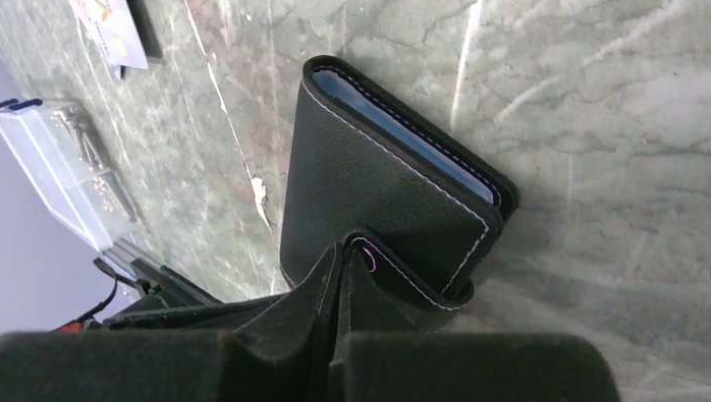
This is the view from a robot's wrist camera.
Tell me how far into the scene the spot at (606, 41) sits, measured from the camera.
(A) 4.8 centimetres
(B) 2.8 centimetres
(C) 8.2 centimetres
C
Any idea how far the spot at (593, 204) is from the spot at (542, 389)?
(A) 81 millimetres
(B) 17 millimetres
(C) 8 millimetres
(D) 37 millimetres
A
